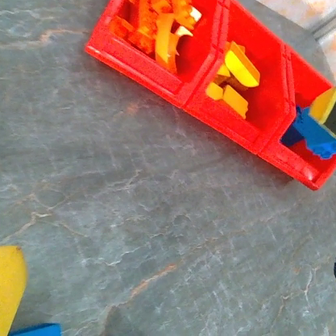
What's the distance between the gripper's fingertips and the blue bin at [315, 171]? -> 15.6 inches.
